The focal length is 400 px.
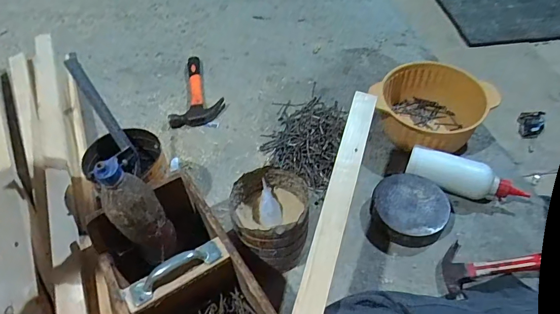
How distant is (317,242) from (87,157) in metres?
0.43

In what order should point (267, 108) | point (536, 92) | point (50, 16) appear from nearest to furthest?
point (267, 108) → point (50, 16) → point (536, 92)

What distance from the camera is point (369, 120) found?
63.6cm

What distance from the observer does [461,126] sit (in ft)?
2.98

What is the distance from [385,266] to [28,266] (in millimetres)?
600

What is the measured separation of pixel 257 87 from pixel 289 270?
0.50 meters

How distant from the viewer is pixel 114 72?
1.09m

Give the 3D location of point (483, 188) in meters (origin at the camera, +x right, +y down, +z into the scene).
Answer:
(0.389, 0.060, 0.764)

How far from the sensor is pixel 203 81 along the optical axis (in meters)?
1.01

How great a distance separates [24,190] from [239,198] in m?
0.44

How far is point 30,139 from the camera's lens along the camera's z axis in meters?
0.85

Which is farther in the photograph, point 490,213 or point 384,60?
point 384,60

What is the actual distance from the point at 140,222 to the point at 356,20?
0.95 meters

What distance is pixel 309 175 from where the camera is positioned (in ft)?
2.66

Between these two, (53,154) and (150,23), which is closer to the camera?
(53,154)

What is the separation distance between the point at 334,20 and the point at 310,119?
45.7cm

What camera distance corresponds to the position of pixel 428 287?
67.2 centimetres

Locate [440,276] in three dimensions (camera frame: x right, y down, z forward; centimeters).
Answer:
(27.4, 20.5, 68.5)

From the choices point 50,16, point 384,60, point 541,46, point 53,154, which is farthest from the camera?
point 541,46

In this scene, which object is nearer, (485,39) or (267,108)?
(267,108)

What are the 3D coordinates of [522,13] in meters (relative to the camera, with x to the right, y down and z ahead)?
(1.031, -0.610, 1.703)

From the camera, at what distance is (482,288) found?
2.160 ft

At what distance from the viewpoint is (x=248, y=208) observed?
2.285 ft
